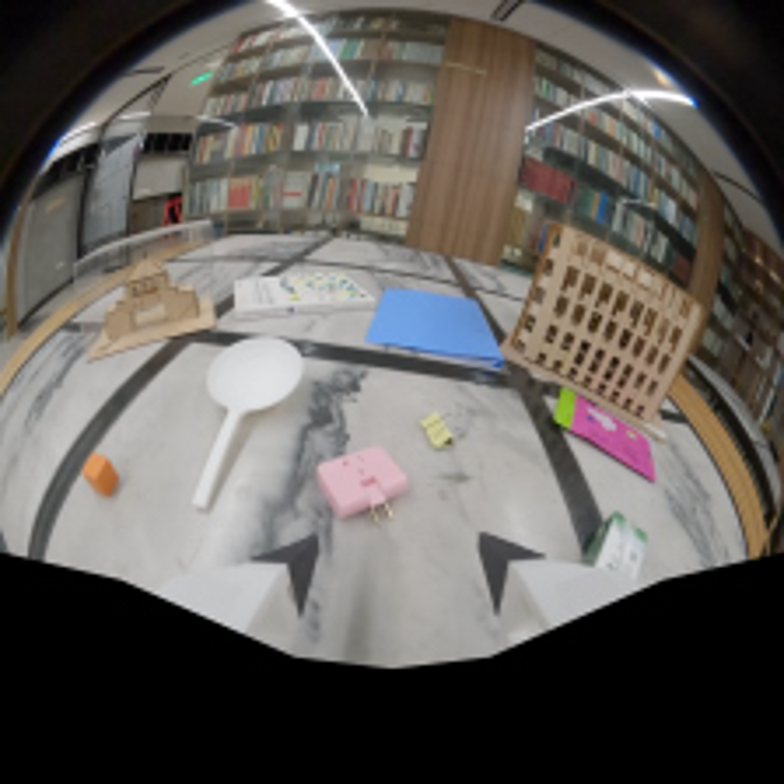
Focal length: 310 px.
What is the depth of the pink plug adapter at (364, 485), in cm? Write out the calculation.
True size ~ 5.7 cm
Edge pixels: (355, 456), (376, 520)
Size in the image = sqrt((376 - 355)**2 + (520 - 456)**2) = 67 px
Depth = focal length * true size / size in the image = 310 * 5.7 / 67 = 26.4 cm
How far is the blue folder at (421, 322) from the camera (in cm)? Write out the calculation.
True size ~ 23.5 cm
Edge pixels: (377, 314), (494, 336)
Size in the image = sqrt((494 - 377)**2 + (336 - 314)**2) = 119 px
Depth = focal length * true size / size in the image = 310 * 23.5 / 119 = 61.2 cm
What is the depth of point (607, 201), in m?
1.577
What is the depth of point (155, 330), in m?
0.423
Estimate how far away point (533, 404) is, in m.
0.424
